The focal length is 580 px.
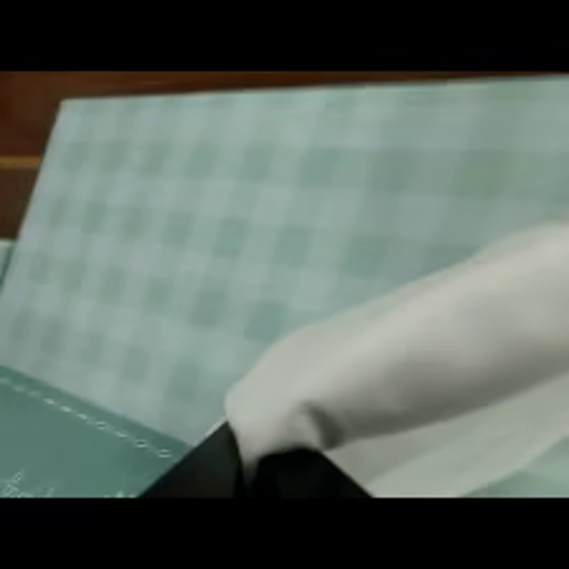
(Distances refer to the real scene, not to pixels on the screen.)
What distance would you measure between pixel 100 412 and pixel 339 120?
43.4cm

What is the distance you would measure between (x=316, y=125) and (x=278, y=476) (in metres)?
0.519

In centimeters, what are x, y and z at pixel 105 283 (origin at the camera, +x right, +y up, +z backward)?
(-18.3, 4.3, -75.1)

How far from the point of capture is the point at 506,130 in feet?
1.618

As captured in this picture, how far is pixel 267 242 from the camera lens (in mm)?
612

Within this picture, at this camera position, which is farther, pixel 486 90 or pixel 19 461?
pixel 19 461

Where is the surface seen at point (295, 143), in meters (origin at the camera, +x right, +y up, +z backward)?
(0.052, 0.183, -0.616)

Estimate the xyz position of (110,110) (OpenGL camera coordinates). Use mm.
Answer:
(-191, 288, -815)

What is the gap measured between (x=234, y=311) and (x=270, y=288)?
5.3 cm

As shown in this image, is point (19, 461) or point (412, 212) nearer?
point (412, 212)

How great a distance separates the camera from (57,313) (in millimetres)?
796

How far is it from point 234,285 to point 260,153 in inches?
5.97

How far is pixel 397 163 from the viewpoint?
54.5 centimetres

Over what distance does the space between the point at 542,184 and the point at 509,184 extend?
25 mm

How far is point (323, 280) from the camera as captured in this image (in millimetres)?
563

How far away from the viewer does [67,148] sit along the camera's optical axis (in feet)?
2.804

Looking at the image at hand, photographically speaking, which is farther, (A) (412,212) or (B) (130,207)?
(B) (130,207)

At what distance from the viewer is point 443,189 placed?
515 millimetres

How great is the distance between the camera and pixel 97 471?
27.12 inches

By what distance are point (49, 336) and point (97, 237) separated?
0.151 m

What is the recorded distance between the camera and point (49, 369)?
0.781 metres
